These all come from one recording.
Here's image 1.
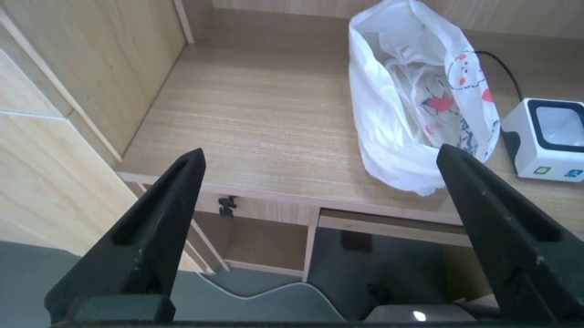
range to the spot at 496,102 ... 543 mm
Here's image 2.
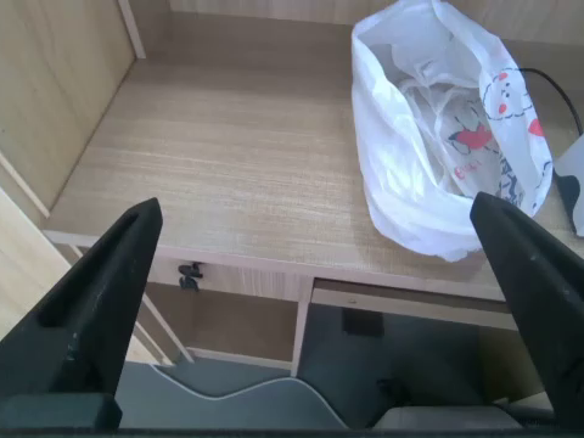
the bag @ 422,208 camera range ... 380 mm
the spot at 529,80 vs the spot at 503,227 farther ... the spot at 529,80
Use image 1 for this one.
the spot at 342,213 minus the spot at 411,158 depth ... 131 mm
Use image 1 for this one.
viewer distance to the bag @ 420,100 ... 524 mm
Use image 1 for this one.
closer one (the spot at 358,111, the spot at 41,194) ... the spot at 358,111
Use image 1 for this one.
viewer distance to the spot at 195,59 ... 586 mm
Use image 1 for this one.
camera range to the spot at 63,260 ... 1066 mm
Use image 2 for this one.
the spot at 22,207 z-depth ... 414 mm
